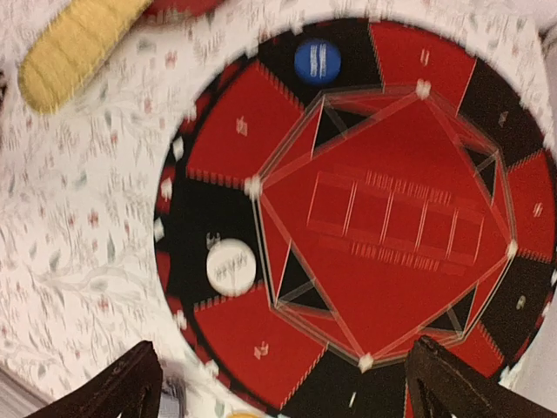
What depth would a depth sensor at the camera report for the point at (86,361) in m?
Measured from the camera, the point at (86,361) is 0.275 metres away.
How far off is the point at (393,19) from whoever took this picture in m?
The depth of the point at (393,19) is 0.291 metres.
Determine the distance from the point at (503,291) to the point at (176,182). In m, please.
The actual distance between the point at (503,291) and the point at (176,182) is close to 0.376 metres.
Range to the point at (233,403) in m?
Relative to the camera, the point at (233,403) sits at a depth of 0.265 metres.
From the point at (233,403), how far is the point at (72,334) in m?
Measured in 3D, the distance from the point at (233,403) to the point at (72,334) is 0.211 metres.
